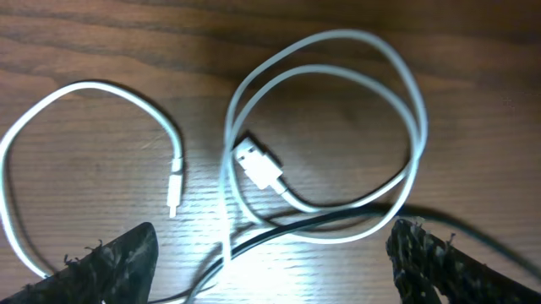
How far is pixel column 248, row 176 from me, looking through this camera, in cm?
14.9 centimeters
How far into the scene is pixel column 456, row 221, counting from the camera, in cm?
15.4 centimeters
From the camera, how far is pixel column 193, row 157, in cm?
14.7 centimeters
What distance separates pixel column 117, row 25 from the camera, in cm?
13.5 centimeters
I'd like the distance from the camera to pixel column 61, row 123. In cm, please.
14.4 centimeters
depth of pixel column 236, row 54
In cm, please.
13.7 centimeters
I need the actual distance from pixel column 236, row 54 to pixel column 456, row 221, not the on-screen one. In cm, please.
15.2 centimeters
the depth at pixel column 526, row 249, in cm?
15.7 centimeters
